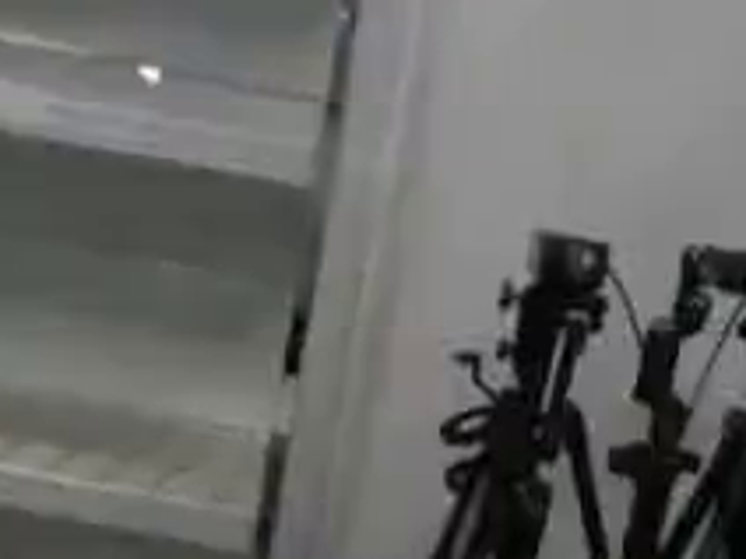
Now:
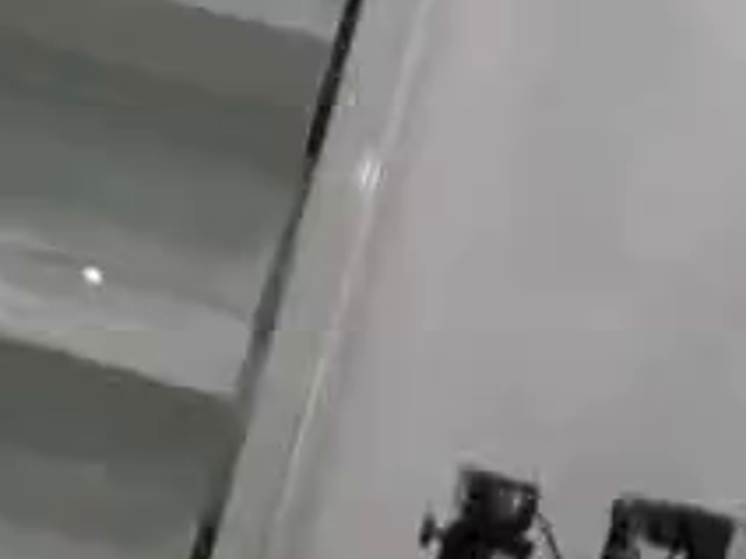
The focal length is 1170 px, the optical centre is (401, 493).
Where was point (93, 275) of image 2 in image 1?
[152, 74]
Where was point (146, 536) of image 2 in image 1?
[242, 325]
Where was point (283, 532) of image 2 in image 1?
[368, 311]
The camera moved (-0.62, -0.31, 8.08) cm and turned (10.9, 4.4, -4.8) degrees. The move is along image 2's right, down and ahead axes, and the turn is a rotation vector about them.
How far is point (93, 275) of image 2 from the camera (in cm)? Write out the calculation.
Same point in image 1: (152, 74)
Lens distortion: small
Corrected for the turn = (152, 74) rotated by (-10.9, -4.4, 4.8) degrees = (97, 284)
Parallax in y = 284 - 275 = 9 px, too small to triangulate
Depth by eye: about 142.9 cm
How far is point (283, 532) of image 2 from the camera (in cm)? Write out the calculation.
Same point in image 1: (368, 311)
Lens distortion: small
Corrected for the turn = (368, 311) rotated by (-10.9, -4.4, 4.8) degrees = (284, 529)
Parallax in y = 529 - 532 = -3 px, too small to triangulate
Depth by eye: about 153.0 cm
